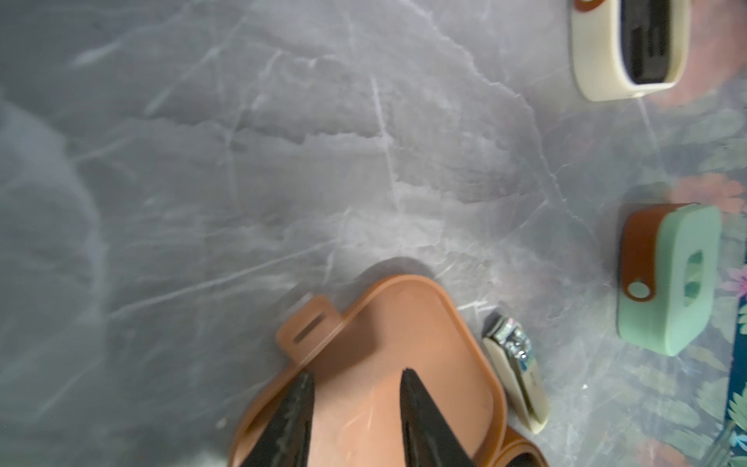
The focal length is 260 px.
How much do I need to move up or down, in my own frame, to center the gripper on the brown case at (403, 328)? I need it in centimeters.
Just 0.3cm up.

How far ahead of the fingertips is the brown case at (403, 328), measured along the gripper's pointing direction? I need it in centimeters.
It's 2.2cm.

Along the approach axis only, how far from the fingertips to the mint green case at (662, 323)? I need it in centimeters.
Something like 8.3cm.

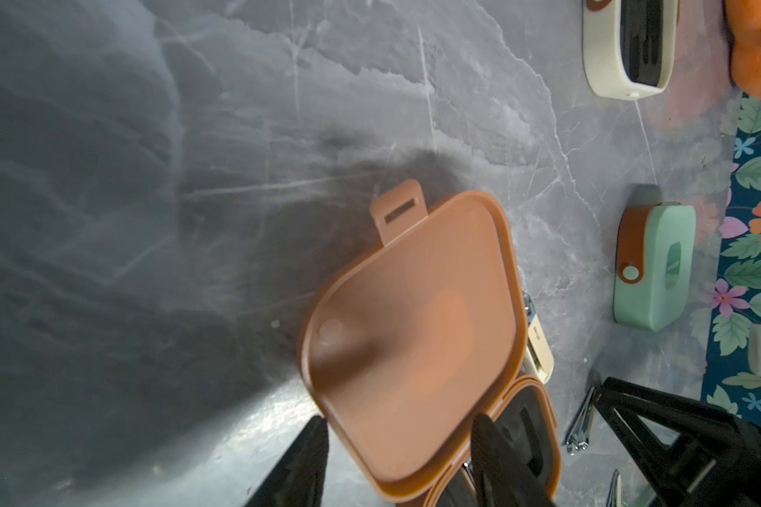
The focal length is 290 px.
How far ahead of the fingertips is the mint green case at (650, 300), measured along the gripper's pointing direction? I need it in centimeters.
It's 14.7cm.

